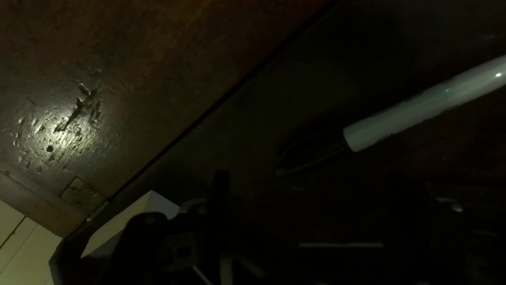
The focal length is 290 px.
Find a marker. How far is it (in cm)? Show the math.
Position in the image: (423, 105)
Edge pixels: (388, 108), (398, 132)
Size in the image = √((398 − 388)² + (132 − 108)²) = 26 px
Real size ≈ 1.4 cm
Distance from the camera = focal length × real size ÷ size in the image = 290 × 1.4 ÷ 26 = 15.6 cm
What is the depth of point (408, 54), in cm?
14.8
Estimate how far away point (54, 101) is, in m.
0.195
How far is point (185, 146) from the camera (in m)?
0.204
